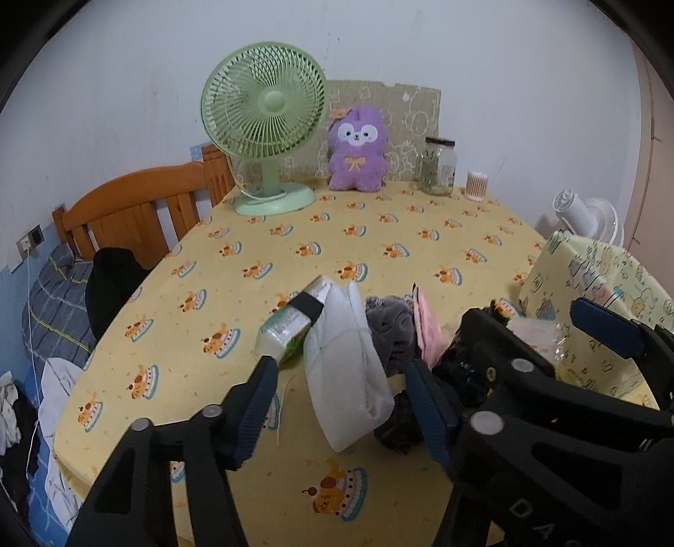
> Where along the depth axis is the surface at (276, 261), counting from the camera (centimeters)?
32.8cm
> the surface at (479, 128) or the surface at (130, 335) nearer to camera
The surface at (130, 335)
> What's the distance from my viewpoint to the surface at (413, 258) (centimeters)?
32.9cm
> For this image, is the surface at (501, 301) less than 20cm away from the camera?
No
